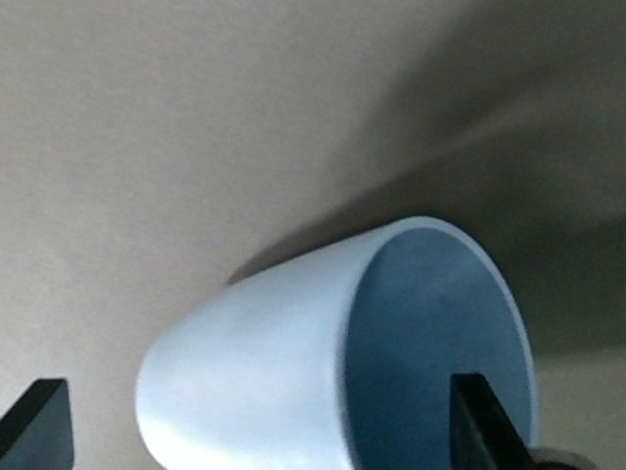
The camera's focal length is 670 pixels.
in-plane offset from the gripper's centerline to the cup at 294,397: 0.8 cm to the right / 1.6 cm up
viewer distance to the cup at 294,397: 14.1 cm
